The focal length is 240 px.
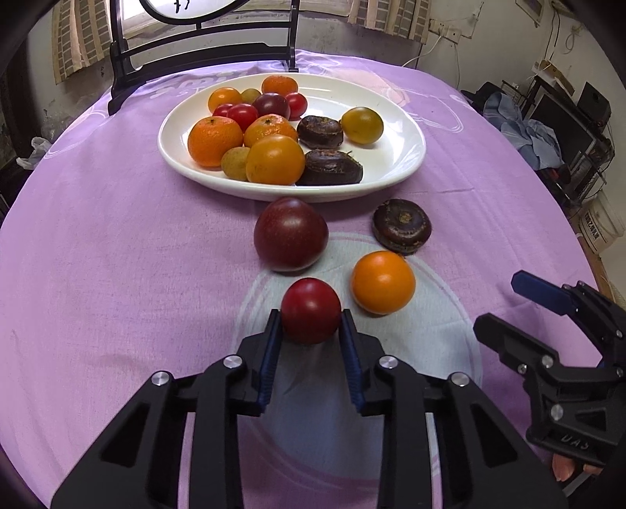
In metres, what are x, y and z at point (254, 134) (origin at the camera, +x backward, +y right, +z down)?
(-0.160, -0.041, -0.093)

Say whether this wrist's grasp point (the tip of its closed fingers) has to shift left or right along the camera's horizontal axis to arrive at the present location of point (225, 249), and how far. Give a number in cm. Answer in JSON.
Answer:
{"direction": "left", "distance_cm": 5.3}

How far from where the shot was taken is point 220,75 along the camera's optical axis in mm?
316

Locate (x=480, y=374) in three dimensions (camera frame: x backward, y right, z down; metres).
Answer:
(-0.117, 0.115, 0.078)

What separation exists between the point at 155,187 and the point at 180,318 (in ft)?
0.393

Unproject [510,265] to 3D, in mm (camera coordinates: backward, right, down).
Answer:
(-167, 188, 7)

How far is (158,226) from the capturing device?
14.9 centimetres

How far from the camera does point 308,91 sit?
0.262 meters

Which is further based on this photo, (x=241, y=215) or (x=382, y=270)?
(x=241, y=215)

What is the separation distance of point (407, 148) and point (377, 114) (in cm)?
4.3

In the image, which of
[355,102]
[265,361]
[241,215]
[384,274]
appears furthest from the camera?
[355,102]

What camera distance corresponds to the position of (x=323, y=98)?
26.3cm

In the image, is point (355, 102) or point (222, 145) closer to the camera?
point (222, 145)

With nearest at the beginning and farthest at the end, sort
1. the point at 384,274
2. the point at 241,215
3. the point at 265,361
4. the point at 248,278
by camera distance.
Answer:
the point at 265,361, the point at 384,274, the point at 248,278, the point at 241,215

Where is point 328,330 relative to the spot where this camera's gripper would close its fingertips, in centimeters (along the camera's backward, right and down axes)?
(2.2, 0.9, -0.1)

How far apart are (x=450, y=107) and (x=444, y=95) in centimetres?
7.1

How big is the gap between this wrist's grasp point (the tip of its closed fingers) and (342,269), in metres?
0.039

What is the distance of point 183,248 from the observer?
14.4 centimetres

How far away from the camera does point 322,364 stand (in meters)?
0.117

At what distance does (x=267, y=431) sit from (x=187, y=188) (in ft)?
0.583

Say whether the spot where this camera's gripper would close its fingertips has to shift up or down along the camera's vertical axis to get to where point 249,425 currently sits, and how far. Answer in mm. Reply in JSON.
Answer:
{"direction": "down", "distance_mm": 48}

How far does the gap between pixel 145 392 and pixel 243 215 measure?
128 mm

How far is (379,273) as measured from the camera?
119mm

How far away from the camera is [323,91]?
0.262 m

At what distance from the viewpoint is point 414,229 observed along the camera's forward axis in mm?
147

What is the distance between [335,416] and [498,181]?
1.070 feet
